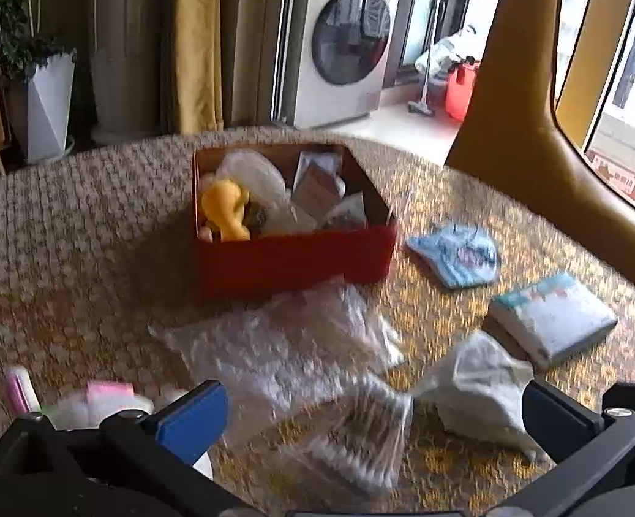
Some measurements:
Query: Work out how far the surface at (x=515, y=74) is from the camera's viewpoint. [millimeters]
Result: roughly 746 mm
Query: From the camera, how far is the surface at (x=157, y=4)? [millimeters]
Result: roughly 1364 mm
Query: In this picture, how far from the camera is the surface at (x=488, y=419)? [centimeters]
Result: roughly 28.5 cm
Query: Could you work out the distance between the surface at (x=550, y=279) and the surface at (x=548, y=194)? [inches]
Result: roughly 16.1 in
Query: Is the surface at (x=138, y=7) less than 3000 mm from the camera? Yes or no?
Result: yes
